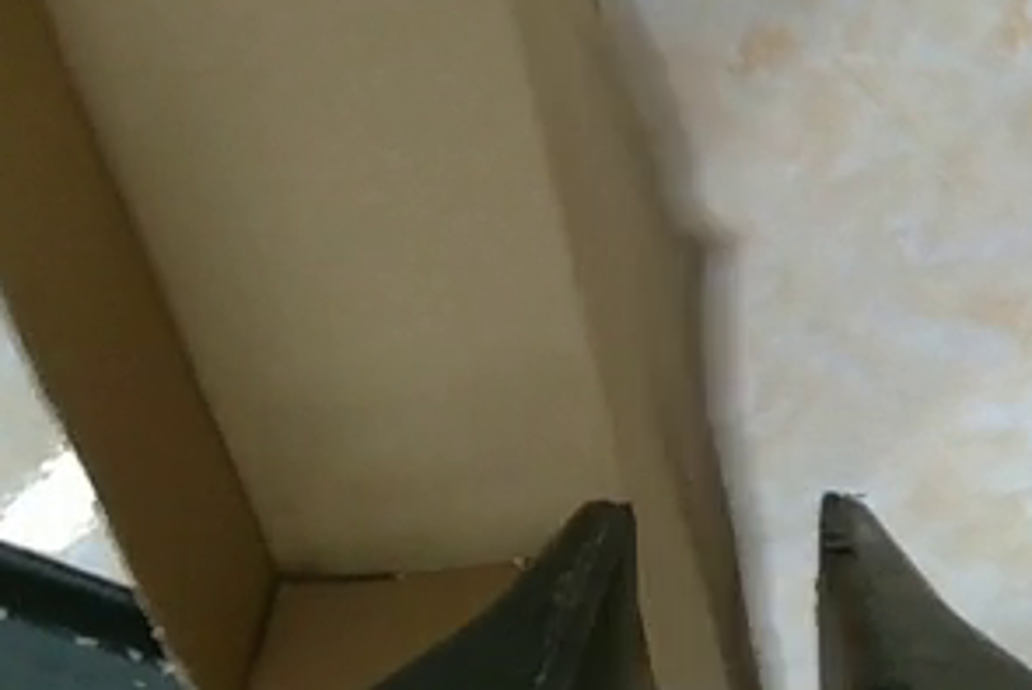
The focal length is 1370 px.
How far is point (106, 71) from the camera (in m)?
0.266
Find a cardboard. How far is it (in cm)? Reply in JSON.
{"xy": [299, 173], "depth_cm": 28.5}
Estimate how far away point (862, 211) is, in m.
0.336
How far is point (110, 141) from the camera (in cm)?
27.5
